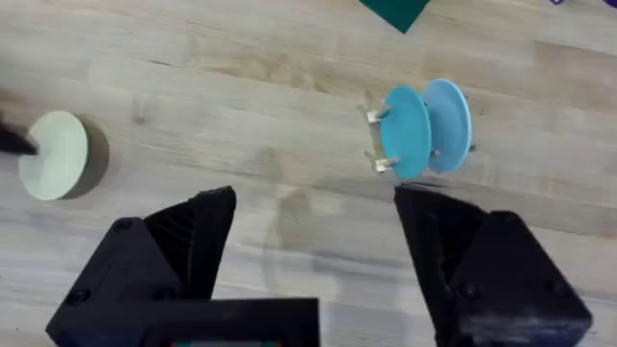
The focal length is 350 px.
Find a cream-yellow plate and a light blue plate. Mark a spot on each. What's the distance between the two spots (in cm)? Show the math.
Cream-yellow plate: pixel (50, 169), depth ≈ 46.3 cm
Light blue plate: pixel (406, 126), depth ≈ 42.7 cm
Difference across the image ≈ 46.1 cm
Depth difference = 46.3 - 42.7 = 3.6 cm
Distance = √(difference across the image² + depth difference²) = √(46.1² + 3.6²) = 46.2 cm
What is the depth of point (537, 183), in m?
0.505
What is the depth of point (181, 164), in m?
0.477
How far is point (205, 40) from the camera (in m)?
0.491
